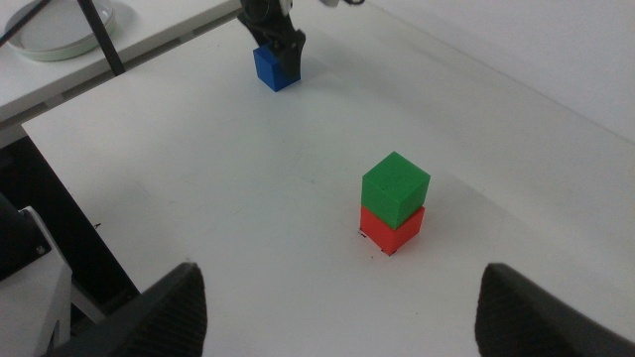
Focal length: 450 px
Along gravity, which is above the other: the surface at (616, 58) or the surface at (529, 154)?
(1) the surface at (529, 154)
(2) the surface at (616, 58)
2
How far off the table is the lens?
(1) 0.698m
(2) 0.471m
2
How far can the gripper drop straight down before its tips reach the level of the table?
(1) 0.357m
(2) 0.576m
1
